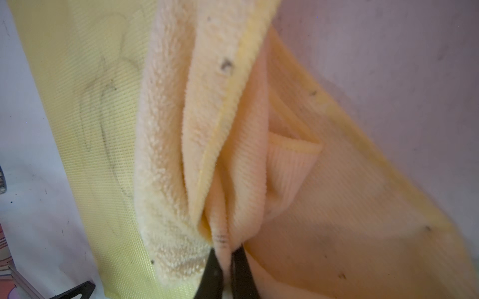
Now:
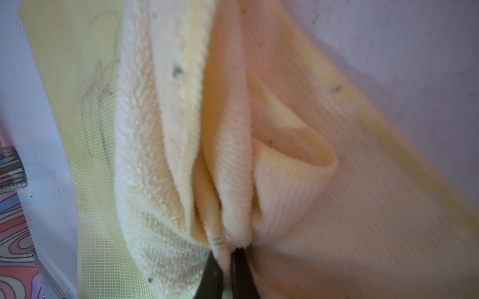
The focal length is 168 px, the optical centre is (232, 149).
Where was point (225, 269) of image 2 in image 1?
on the gripper
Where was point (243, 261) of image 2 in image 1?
on the gripper
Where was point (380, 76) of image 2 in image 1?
[326, 74]
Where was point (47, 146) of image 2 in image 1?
[33, 146]
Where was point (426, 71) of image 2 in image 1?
[354, 71]
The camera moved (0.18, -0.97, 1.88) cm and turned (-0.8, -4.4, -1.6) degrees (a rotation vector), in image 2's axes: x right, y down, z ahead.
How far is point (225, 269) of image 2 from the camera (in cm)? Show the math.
Same point in image 1: it moves with the camera, so can't triangulate
Depth by eye ≈ 7.0 cm
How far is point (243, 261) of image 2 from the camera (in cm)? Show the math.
Same point in image 1: it moves with the camera, so can't triangulate
Depth by eye ≈ 7.9 cm
